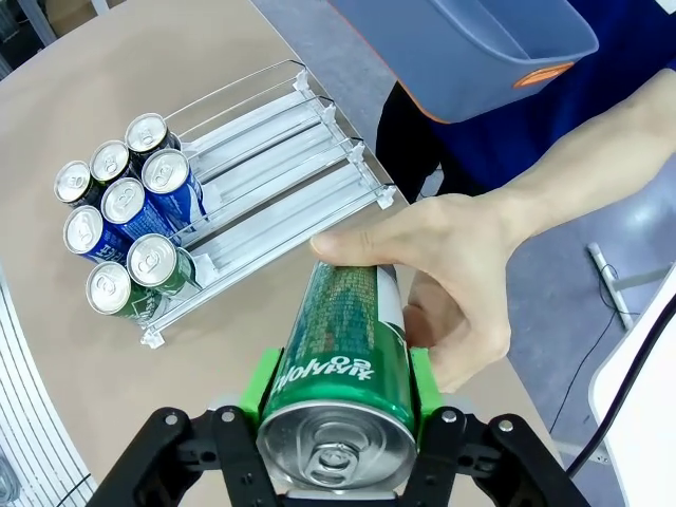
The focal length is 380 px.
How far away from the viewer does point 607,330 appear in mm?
1503

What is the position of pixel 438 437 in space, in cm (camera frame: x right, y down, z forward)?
(2.7, 4.7, 9.2)

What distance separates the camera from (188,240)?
0.47 meters

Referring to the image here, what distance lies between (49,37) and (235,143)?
1551 millimetres

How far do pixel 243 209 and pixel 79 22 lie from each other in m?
1.75

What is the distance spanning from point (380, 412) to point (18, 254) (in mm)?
617

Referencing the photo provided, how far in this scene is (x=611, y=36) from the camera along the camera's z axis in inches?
10.27

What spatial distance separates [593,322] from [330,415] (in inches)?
73.66

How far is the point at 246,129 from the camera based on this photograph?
0.52m

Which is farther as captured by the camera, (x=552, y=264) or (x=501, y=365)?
(x=552, y=264)

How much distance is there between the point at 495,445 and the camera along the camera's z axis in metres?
0.09

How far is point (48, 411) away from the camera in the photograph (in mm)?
428

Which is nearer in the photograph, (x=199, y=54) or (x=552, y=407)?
(x=199, y=54)

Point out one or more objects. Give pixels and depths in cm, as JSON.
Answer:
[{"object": "green can", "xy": [344, 365], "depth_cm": 10.7}]

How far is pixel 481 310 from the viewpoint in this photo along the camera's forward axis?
6.82 inches

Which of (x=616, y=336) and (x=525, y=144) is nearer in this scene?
(x=525, y=144)

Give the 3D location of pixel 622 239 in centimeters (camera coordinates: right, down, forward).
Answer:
(151.4, -12.5, 161.8)

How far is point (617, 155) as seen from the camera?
230mm
